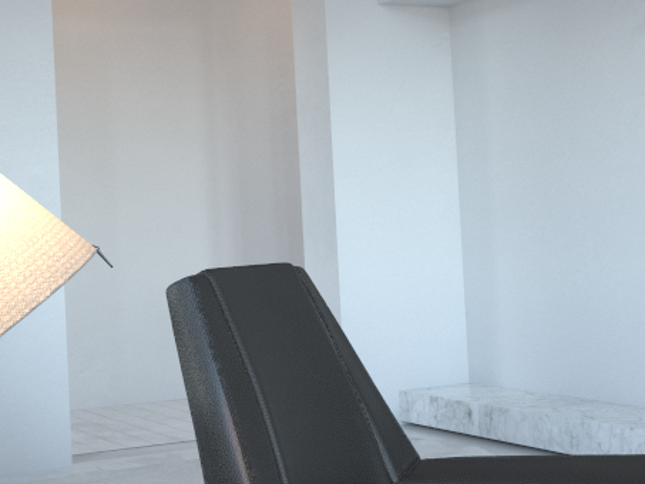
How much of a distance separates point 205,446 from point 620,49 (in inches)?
130

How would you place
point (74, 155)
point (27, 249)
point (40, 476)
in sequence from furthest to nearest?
point (74, 155) → point (40, 476) → point (27, 249)

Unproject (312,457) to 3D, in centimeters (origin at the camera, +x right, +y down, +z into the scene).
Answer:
(-2, 38, 226)

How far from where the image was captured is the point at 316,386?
2360mm

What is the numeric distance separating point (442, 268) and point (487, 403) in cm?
85

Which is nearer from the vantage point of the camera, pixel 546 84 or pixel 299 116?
pixel 546 84

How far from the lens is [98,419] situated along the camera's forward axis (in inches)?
245

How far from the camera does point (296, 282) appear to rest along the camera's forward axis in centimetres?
246

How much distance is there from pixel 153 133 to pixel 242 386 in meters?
4.83

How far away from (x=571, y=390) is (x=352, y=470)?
3125mm

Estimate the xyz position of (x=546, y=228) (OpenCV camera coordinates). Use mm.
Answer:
(929, -59, 5400)

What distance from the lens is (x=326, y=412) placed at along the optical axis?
2354mm

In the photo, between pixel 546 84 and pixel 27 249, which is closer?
pixel 27 249

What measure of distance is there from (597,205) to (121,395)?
9.42 feet

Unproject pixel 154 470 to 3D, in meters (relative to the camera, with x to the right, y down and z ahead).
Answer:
(-0.64, 0.87, 4.78)

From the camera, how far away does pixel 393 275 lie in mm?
5723

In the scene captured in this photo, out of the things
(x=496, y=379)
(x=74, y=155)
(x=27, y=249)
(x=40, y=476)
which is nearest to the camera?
(x=27, y=249)

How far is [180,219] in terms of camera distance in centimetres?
694

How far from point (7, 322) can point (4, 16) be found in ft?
12.2

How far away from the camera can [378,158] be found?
5697mm

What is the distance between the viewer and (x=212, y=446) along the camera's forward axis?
7.00ft

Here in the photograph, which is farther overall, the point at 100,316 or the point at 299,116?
the point at 100,316

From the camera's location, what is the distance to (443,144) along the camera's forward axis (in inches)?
231
